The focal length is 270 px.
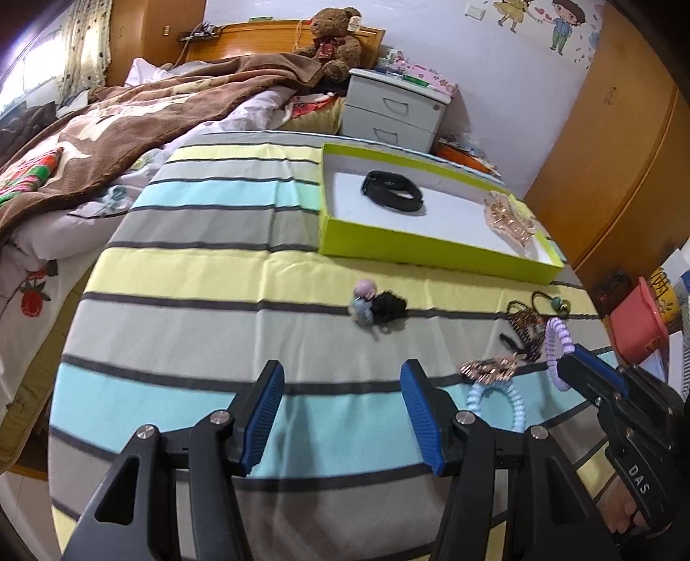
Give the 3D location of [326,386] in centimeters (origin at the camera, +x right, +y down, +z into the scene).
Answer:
(-0.8, 4.9, 13.9)

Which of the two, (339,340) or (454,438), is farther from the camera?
(339,340)

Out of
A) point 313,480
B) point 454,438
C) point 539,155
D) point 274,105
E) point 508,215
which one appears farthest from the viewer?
point 539,155

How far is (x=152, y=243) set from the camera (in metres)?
0.17

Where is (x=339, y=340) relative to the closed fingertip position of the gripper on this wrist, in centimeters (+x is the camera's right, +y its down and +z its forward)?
(-0.1, -0.9, 2.8)

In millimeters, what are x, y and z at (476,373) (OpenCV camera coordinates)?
(88, 50, 152)

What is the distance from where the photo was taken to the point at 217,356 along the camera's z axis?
0.442ft

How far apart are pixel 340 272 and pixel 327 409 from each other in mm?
96

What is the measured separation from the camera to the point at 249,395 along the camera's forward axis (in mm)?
88

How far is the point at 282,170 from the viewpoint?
263 millimetres

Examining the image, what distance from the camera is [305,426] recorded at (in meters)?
0.12

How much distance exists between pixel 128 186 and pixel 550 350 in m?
0.58

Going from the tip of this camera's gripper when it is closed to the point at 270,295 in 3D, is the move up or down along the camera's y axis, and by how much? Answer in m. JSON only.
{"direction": "up", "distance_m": 0.036}

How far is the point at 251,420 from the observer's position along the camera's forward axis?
0.248 feet

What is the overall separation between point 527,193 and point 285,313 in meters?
1.60

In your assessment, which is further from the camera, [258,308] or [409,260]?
[409,260]

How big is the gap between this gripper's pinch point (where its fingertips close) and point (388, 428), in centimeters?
4.5

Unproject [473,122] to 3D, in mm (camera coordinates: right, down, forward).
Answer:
(702, -924, 1050)

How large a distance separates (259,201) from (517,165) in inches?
60.00

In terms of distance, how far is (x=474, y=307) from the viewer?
0.20 metres

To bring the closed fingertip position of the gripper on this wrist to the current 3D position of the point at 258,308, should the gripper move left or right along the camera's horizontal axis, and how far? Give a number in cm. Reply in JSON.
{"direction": "left", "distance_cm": 5.1}

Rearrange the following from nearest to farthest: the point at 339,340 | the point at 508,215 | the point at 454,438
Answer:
1. the point at 454,438
2. the point at 339,340
3. the point at 508,215

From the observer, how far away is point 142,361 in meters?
0.12

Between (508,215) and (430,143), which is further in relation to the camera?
(430,143)

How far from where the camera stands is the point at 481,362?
158mm

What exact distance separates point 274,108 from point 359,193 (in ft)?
2.15

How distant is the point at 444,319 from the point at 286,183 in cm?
19.6
